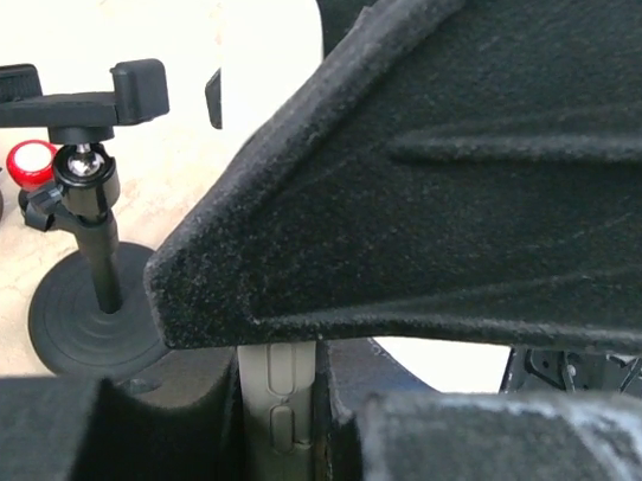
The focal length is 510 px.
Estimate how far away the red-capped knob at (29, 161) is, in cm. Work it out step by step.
Physical size ≈ 3.6 cm
Edge pixels: (26, 190), (33, 139)
Size in pixels = √((33 - 26)² + (190 - 139)²) = 51 px
Depth = focal length × physical size / size in pixels = 510 × 3.6 / 51 = 36.0 cm
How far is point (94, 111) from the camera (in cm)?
20.2
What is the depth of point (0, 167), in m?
0.419
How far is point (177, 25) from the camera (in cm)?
56.6
